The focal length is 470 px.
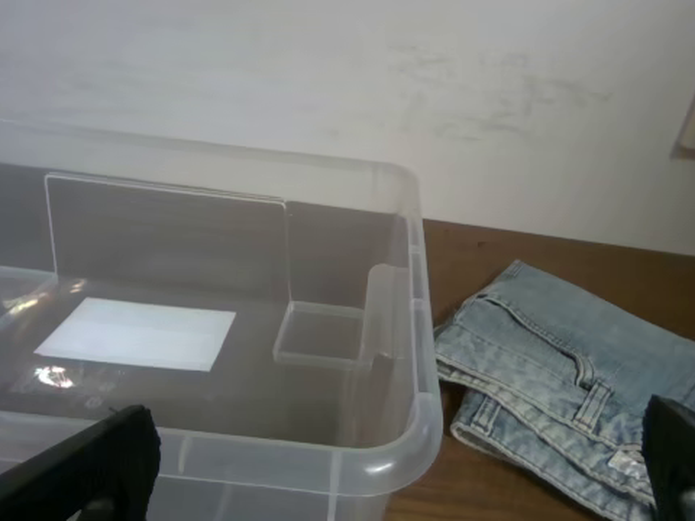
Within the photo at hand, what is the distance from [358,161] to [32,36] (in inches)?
19.31

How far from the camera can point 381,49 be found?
0.54 meters

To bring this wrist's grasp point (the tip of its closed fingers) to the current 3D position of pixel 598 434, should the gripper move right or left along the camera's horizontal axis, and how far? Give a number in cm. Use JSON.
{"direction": "right", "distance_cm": 14.9}

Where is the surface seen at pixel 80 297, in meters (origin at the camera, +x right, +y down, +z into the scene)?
(-0.223, 0.031, 0.408)

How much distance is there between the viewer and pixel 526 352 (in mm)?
348

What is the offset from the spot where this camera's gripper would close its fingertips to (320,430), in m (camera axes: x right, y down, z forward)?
(-0.024, 0.076, 0.214)

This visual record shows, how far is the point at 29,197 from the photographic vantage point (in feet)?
1.29

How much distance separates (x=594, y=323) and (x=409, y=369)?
29.2 centimetres

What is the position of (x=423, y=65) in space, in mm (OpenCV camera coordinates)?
(90, -228, 542)

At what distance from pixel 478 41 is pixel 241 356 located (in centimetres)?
42.7

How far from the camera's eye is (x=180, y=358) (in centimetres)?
35.5

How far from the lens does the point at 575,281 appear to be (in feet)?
1.70

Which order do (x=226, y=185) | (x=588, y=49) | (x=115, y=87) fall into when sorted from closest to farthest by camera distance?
(x=226, y=185), (x=588, y=49), (x=115, y=87)

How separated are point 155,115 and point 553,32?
1.606 feet

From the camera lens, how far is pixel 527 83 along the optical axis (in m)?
0.54

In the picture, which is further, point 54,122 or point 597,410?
point 54,122

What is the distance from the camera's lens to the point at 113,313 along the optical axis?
1.292ft

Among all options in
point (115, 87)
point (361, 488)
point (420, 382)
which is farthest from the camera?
point (115, 87)

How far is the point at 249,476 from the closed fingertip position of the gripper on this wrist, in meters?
0.07

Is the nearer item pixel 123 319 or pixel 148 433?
pixel 148 433

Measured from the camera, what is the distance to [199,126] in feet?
2.00

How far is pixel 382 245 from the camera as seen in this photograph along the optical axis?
0.38 metres

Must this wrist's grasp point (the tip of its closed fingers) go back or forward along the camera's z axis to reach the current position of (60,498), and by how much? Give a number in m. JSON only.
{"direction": "back", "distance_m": 0.026}

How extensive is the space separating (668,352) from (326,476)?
0.35 meters

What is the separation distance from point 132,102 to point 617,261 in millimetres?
645

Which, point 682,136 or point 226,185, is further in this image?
point 682,136

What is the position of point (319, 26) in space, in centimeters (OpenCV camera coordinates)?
(-3.1, -26.7, 53.7)
